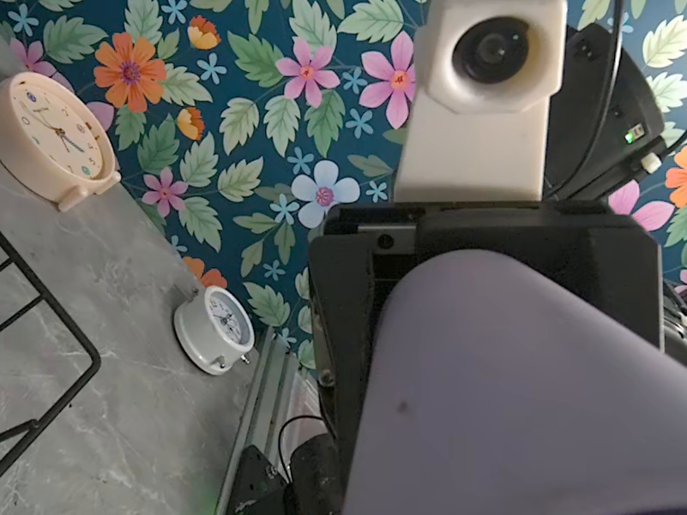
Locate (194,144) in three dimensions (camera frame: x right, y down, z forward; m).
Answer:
(-0.193, -0.136, 0.728)

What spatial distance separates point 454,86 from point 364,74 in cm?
54.6

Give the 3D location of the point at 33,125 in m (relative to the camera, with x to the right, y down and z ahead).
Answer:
(-0.289, -0.116, 0.528)

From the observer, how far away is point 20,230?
499mm

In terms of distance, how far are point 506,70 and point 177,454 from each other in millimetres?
472

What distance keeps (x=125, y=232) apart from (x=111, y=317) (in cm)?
12.0

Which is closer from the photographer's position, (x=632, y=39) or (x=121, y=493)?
(x=121, y=493)

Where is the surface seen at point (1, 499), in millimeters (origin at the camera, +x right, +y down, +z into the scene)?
(-220, 145, 369)

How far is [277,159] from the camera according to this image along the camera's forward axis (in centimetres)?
73.4

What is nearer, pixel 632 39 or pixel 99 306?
pixel 99 306

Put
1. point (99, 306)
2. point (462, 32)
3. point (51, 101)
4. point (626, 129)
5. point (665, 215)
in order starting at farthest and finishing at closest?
point (665, 215), point (51, 101), point (99, 306), point (626, 129), point (462, 32)

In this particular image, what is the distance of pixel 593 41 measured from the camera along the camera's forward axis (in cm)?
24.5

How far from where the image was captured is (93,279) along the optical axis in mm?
551

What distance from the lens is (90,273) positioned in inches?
21.72

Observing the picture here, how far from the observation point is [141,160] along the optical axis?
2.419 feet

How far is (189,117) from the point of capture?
2.347 feet

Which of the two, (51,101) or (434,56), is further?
(51,101)

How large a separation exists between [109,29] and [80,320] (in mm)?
354

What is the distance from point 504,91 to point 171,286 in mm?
556

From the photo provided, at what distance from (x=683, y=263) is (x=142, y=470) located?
69.5cm

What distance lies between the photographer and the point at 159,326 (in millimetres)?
605

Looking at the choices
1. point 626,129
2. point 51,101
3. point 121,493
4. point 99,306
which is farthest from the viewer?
point 51,101

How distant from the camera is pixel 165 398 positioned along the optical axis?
0.554 meters
